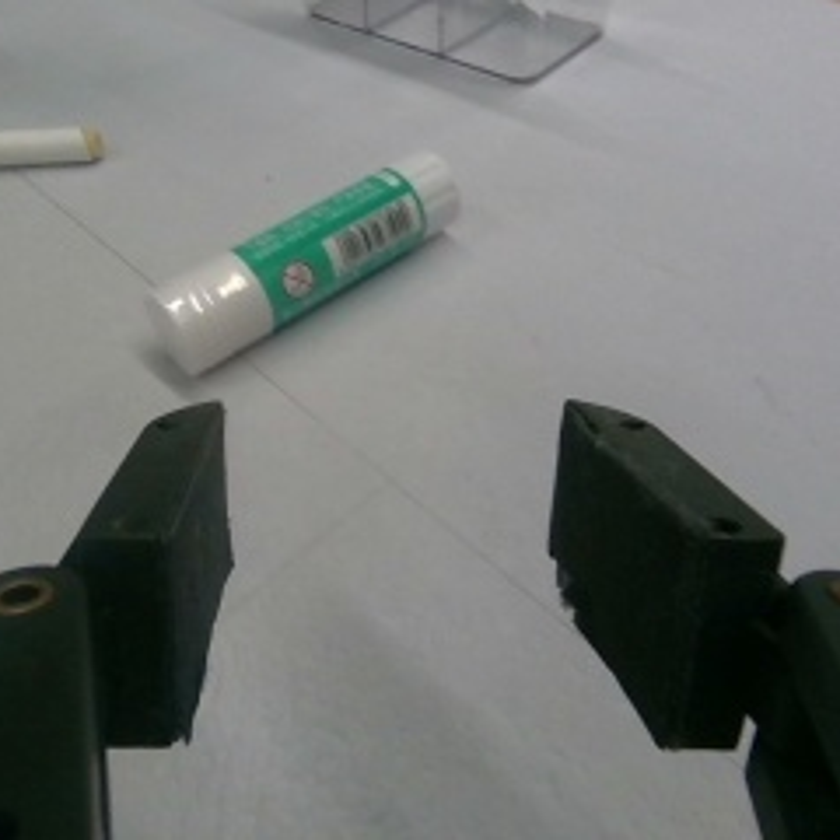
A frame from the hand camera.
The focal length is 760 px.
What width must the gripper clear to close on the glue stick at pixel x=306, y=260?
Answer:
Around 0.024 m
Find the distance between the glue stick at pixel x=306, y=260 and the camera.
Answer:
Around 0.206 m
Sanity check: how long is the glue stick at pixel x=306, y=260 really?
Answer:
Around 0.096 m
